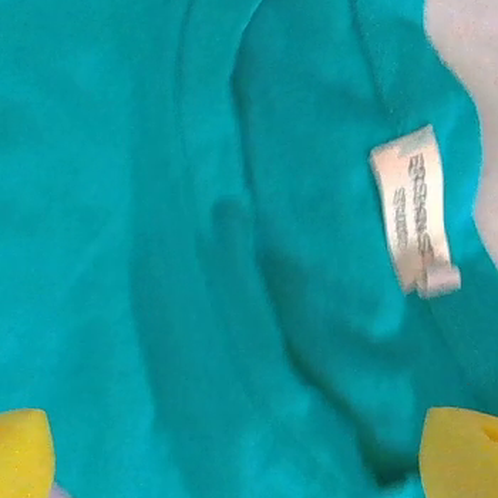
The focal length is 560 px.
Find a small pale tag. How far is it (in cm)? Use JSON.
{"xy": [407, 162], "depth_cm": 13.4}
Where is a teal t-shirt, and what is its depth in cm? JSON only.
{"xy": [88, 144], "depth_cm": 16.2}
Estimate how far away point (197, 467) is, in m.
0.164
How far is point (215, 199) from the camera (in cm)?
14.9
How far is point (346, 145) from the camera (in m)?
0.137
